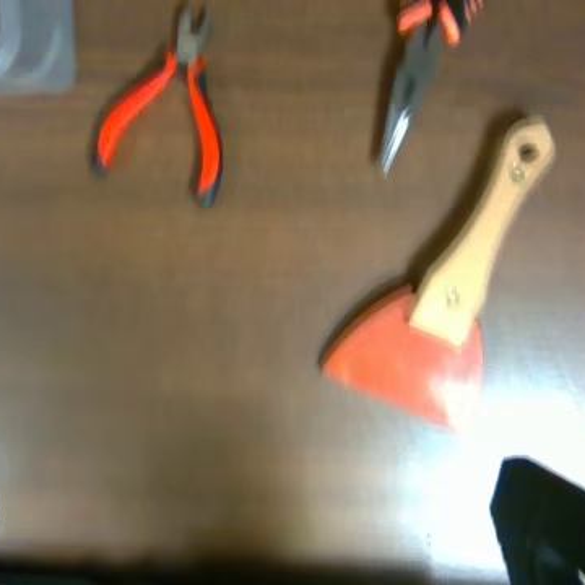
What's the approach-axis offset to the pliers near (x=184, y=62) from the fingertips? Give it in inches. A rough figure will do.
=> 10
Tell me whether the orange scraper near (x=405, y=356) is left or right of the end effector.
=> right
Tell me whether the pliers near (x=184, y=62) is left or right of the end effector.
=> left
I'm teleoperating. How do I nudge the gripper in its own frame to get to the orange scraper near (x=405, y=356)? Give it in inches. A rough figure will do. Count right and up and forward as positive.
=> [4, -4, 8]
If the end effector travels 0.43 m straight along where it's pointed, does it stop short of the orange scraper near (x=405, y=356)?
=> nope
